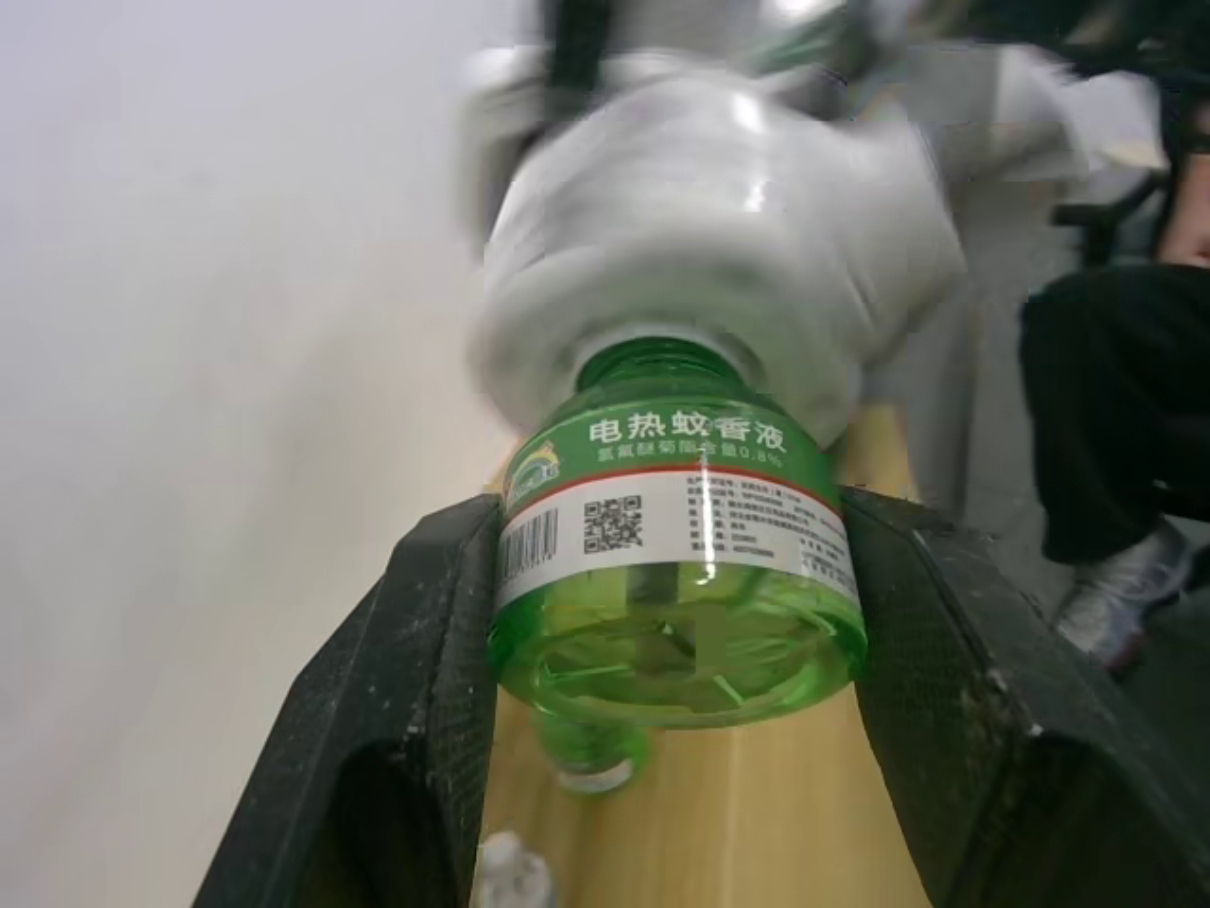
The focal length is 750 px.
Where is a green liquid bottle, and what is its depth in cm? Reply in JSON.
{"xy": [677, 594], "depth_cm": 6.9}
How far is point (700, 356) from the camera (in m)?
0.094
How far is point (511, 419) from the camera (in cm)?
10.7
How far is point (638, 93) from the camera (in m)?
0.108
